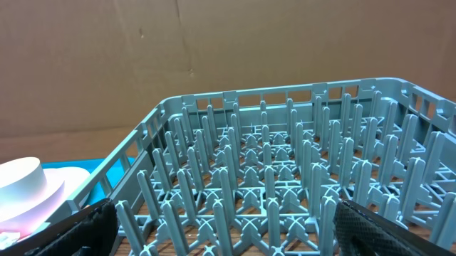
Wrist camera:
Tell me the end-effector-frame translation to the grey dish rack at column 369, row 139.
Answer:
21.9 cm right, 9.3 cm down, 24.4 cm forward
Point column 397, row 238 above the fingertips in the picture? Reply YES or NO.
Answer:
NO
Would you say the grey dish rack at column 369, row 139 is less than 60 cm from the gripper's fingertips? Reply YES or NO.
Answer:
YES
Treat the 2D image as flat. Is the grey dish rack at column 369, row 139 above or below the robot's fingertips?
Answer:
above
